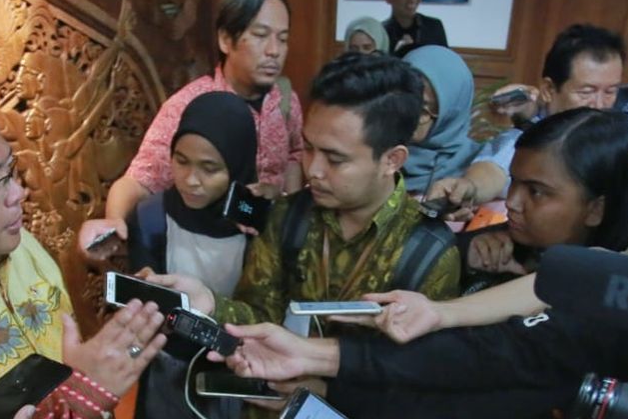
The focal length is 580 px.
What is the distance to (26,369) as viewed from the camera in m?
0.88

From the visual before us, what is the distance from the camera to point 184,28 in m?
2.41

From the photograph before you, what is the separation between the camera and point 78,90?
1963 millimetres

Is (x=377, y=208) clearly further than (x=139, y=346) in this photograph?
Yes

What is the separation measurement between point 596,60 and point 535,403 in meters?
1.20

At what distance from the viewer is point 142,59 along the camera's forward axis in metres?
2.21

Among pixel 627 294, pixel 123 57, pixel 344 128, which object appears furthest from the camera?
pixel 123 57

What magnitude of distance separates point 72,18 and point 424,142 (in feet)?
4.12

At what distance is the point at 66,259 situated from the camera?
2032 mm

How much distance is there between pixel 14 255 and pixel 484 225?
3.68 feet

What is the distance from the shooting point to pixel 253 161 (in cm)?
158

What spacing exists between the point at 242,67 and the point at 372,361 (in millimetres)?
1164

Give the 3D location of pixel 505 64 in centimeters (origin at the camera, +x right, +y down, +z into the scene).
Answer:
(129, -97, 435)

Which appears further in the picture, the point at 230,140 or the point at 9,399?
the point at 230,140

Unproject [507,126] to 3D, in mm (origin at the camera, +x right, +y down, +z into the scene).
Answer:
(1029, -432, 3395)

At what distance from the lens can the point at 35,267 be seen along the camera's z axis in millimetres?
1116

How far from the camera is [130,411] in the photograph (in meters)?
2.20

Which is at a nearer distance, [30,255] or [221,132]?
[30,255]

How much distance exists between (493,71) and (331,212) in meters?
3.43

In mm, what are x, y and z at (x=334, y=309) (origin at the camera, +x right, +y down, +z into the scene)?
(35, 186, 1066)

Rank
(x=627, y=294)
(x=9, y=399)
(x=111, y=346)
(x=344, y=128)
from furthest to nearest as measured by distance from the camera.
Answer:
(x=344, y=128), (x=111, y=346), (x=9, y=399), (x=627, y=294)

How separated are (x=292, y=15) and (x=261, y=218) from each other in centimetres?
148

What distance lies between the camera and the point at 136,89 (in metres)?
2.22
